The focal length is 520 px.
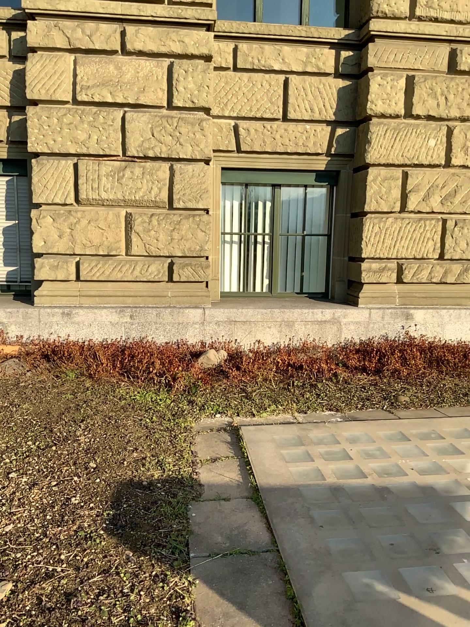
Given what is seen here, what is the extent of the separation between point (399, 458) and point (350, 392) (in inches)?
52.7

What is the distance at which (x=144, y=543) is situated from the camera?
2.36 m

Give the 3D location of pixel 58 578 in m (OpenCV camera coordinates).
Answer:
(-0.71, 1.10, 2.10)

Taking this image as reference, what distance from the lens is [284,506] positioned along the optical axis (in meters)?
2.68

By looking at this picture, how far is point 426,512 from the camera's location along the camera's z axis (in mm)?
2611

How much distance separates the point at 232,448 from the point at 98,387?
1602mm

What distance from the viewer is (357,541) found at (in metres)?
2.38

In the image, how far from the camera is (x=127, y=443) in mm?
3459

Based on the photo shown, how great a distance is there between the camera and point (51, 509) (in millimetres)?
2602

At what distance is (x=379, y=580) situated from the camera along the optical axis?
2.11 m

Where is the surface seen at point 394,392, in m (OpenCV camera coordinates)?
(1.40, 0.75, 4.55)

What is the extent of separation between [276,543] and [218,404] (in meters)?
2.03

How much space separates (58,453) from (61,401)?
0.96m

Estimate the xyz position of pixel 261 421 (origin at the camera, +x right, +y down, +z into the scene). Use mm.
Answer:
(215, 885, 4008)

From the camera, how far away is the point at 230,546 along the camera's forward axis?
2367 mm

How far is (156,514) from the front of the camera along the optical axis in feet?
8.57

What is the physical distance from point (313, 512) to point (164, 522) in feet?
2.46

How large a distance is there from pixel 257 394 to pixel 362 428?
104 centimetres
